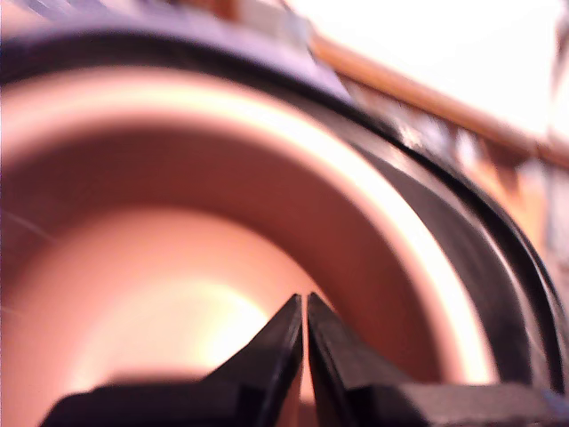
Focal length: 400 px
Along the camera's viewing axis, the surface at (494, 232) is six inches out.
Along the camera's viewing axis, the surface at (321, 408) is four inches out.
Along the camera's viewing axis, the surface at (292, 405) is four inches out.
Along the camera's viewing axis, the surface at (293, 358) is four inches out.
Along the camera's viewing axis, the surface at (507, 292) is five inches out.
Along the camera's viewing axis, the surface at (230, 368) is three inches out.
Going straight from the surface at (321, 408) to the surface at (472, 208) covers three inches.
